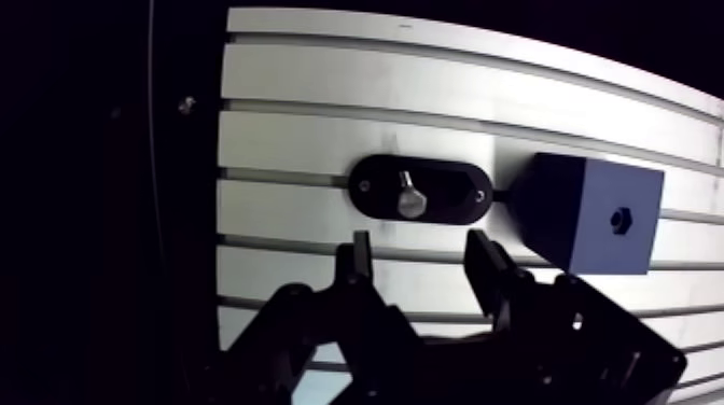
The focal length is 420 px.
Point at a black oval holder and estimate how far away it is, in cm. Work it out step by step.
Location: (454, 183)
Endpoints: (348, 184), (493, 195)
Size in pixels = sqrt((493 - 348)^2 + (195 - 184)^2) = 145 px
True size: about 10.5 cm
Depth = focal length * true size / size in pixels = 420 * 10.5 / 145 = 30.4 cm
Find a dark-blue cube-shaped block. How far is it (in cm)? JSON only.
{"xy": [584, 201], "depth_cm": 22.5}
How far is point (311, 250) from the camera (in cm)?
30.6
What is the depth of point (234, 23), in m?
0.272
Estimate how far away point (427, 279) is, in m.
0.305
